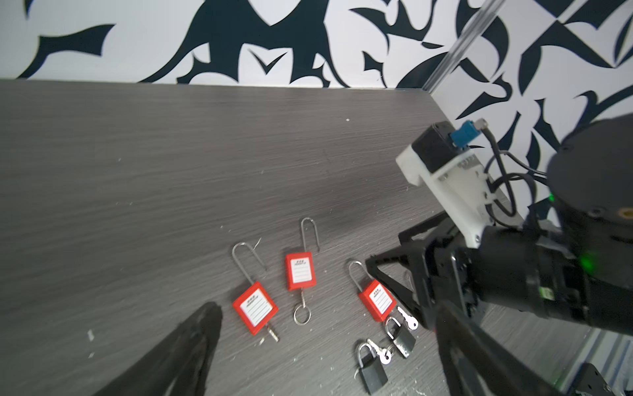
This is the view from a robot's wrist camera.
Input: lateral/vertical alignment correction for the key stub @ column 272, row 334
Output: I'd say 6.5 cm left and 19.4 cm down.
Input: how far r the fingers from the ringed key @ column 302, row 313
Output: Approximately 24.8 cm.
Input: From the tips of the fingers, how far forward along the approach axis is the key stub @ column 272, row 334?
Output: Something like 11.4 cm.
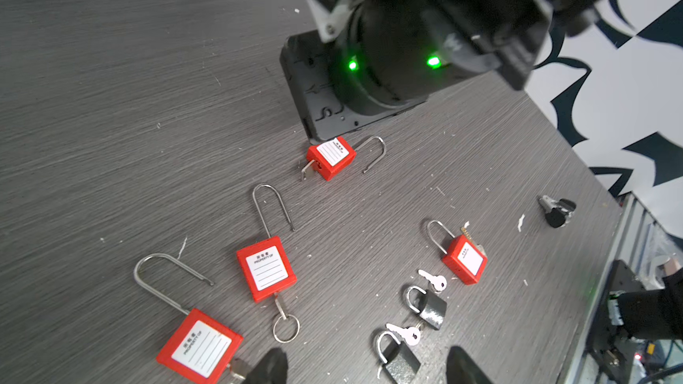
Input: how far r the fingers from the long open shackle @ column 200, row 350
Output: Approximately 16.9 cm.
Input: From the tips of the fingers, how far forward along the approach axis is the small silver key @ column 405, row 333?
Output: Something like 13.8 cm.
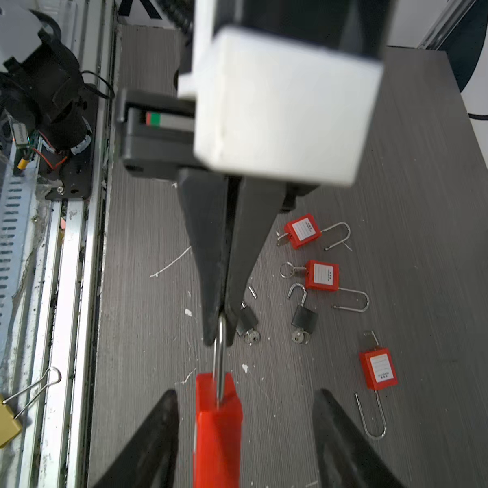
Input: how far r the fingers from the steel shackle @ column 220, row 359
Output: Approximately 3.7 cm.
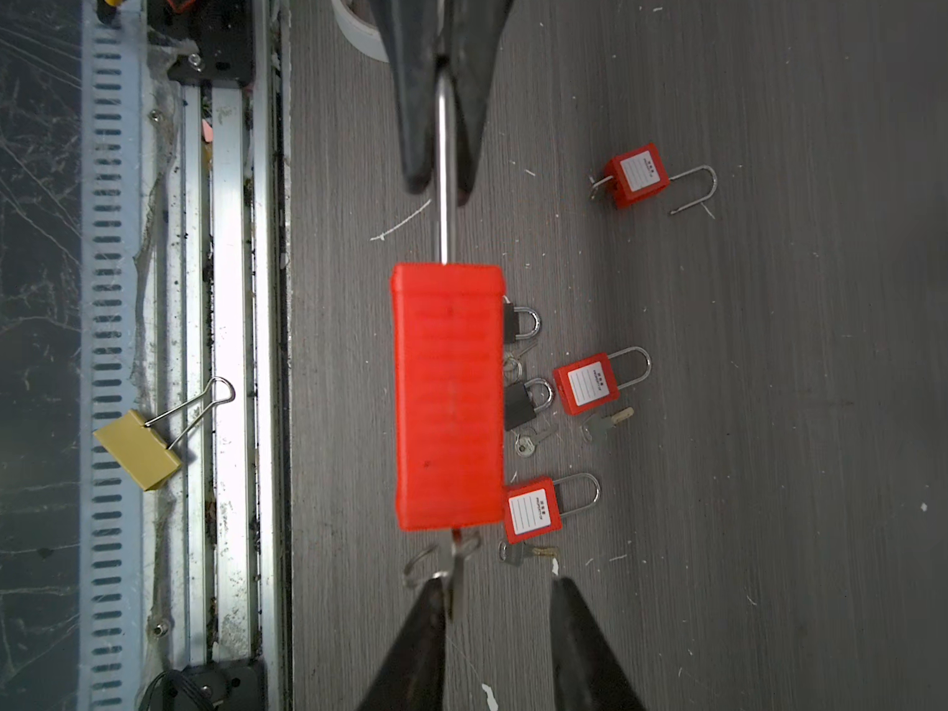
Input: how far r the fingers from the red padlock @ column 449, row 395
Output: Approximately 4.8 cm.
